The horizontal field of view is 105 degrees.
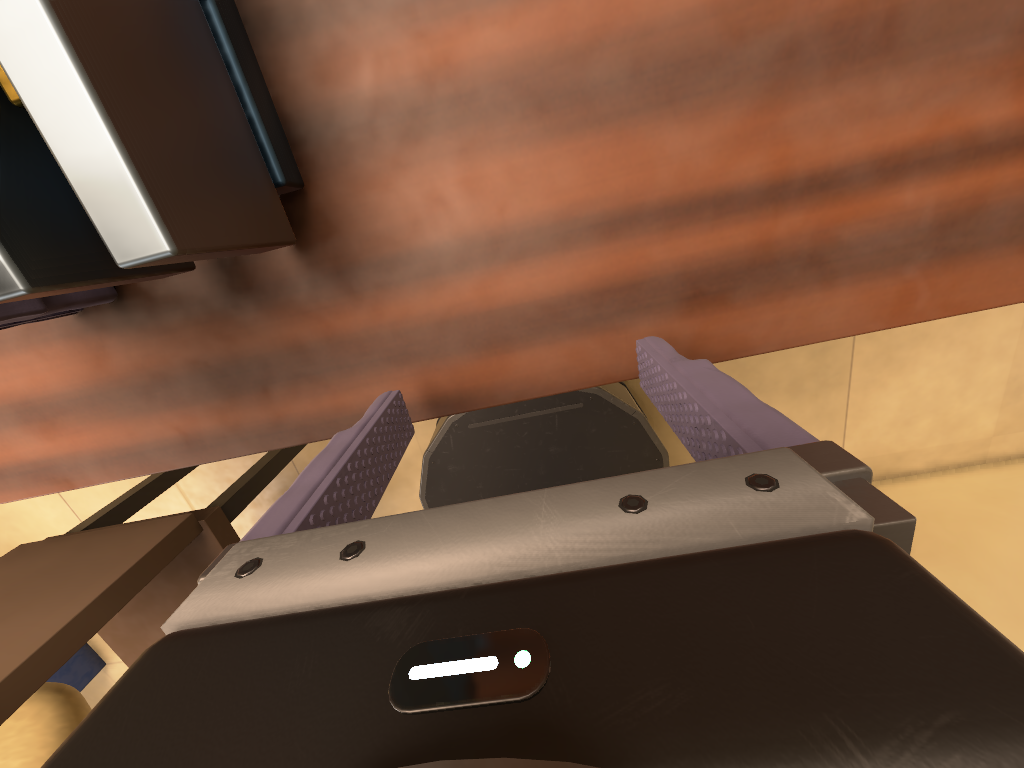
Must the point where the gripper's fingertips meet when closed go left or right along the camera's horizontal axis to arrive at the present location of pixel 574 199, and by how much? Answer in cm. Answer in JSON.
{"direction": "right", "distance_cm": 2.5}

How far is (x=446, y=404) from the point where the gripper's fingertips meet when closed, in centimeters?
5.5

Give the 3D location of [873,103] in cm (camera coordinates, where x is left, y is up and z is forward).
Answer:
(-15.1, 11.7, 16.4)

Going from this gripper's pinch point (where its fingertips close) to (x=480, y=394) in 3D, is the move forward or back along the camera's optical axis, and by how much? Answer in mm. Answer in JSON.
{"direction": "forward", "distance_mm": 34}

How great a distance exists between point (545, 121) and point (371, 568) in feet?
0.60

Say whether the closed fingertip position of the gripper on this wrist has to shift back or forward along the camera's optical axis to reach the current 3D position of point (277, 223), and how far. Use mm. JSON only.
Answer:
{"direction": "back", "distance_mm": 25}

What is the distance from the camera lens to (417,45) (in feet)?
0.53

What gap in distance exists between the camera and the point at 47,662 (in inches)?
18.72

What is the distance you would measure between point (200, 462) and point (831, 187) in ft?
1.21

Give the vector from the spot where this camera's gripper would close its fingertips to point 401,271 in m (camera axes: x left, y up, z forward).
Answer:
(0.058, 0.058, 0.009)

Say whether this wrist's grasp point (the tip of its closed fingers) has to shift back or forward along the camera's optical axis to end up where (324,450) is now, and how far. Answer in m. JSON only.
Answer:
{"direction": "back", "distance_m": 0.045}

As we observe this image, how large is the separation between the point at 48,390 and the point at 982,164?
0.48 metres

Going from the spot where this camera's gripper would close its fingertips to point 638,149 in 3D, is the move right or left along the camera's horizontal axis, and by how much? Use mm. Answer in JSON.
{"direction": "right", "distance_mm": 52}

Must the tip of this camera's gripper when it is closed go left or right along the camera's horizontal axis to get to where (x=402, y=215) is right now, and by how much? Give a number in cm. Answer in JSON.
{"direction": "left", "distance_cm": 5.5}

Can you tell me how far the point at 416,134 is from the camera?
17.3cm

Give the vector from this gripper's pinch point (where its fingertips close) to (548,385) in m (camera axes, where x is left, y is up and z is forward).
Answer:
(-0.017, 0.001, 0.031)

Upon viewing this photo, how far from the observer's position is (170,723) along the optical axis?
4.8cm

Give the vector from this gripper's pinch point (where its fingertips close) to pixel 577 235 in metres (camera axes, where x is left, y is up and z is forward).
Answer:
(-0.028, 0.073, 0.001)

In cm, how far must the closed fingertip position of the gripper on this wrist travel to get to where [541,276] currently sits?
5.7

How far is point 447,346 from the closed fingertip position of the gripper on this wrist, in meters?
0.05
